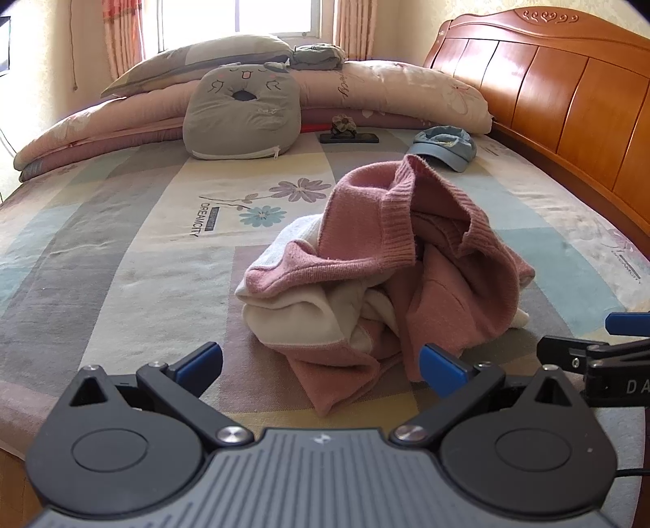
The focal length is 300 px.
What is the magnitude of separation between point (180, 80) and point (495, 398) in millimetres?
1092

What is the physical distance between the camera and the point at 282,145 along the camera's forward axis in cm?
66.9

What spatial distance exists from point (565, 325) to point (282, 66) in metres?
0.881

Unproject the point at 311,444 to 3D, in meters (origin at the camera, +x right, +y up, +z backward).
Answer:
(-0.002, -0.037, -0.058)

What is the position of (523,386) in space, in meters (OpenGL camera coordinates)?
(0.065, -0.036, -0.076)

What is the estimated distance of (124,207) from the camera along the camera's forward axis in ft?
1.610

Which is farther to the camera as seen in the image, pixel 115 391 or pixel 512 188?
pixel 512 188

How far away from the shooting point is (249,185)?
0.542 m

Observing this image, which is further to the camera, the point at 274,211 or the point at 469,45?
the point at 469,45

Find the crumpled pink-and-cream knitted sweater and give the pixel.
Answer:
[382,280]

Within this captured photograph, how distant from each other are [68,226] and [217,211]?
1.116ft

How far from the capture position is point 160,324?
0.291 metres

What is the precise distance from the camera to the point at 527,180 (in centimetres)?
65.1

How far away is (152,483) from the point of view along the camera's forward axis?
0.040m

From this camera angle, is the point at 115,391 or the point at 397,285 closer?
the point at 115,391

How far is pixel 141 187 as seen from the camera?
1.821ft

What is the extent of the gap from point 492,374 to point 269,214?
421mm

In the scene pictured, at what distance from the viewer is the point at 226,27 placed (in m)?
1.792
